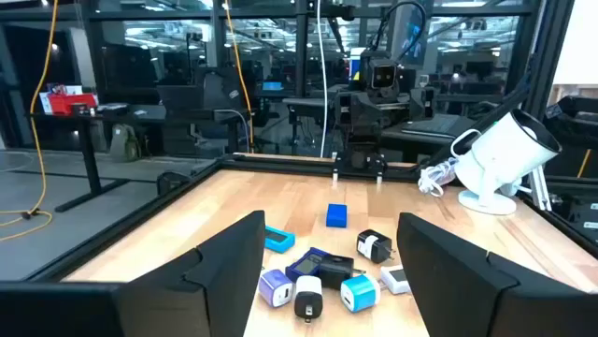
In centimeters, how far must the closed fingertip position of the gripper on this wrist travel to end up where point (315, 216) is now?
45.3

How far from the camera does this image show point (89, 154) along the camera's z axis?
2595 millimetres

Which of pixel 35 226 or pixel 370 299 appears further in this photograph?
pixel 35 226

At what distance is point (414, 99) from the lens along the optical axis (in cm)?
56.5

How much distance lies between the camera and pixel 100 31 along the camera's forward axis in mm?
3450

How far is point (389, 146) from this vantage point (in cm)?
99.9

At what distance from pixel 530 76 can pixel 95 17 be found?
4.255m

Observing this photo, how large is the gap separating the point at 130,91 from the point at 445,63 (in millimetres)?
3463

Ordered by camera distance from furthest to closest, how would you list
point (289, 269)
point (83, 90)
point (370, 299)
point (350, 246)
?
point (83, 90), point (350, 246), point (289, 269), point (370, 299)

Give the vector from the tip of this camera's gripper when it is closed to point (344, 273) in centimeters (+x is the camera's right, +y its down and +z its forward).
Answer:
(4.0, 10.2, 25.0)

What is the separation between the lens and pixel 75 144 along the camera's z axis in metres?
3.738

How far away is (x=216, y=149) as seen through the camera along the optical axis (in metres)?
3.603

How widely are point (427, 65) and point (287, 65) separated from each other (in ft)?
4.990

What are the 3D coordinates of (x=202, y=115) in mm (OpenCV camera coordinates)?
(-702, -395, 2132)

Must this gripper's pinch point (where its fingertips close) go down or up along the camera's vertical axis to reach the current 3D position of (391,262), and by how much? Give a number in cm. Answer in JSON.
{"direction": "down", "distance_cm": 11.0}

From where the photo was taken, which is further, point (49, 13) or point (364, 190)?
point (49, 13)

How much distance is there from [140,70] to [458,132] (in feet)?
12.137

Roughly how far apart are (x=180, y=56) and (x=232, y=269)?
13.025 feet

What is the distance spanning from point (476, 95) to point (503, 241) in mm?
3198

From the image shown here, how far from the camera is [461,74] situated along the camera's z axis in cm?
313.8

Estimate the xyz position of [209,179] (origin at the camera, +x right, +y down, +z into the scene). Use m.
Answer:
(-0.226, 0.019, 0.743)

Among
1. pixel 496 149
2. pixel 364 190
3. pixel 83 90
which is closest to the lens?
pixel 496 149

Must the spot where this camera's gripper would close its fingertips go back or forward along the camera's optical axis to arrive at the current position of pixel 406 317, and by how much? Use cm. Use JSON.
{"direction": "forward", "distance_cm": 22.0}

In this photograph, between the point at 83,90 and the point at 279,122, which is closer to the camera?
the point at 83,90

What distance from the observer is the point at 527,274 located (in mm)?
63

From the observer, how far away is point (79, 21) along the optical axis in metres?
3.399

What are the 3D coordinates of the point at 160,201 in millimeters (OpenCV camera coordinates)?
(-274, 58, 583)
